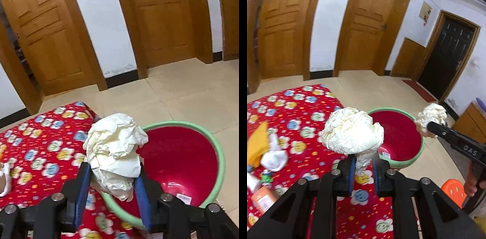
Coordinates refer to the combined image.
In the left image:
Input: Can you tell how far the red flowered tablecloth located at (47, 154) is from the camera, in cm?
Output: 34.7 cm
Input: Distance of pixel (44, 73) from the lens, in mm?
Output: 1796 mm
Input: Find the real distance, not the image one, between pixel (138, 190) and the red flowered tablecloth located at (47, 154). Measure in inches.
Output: 12.4 in
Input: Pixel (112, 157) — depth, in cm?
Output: 10.1 cm
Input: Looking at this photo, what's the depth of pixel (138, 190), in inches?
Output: 3.6 in
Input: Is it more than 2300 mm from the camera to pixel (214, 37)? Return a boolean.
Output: false
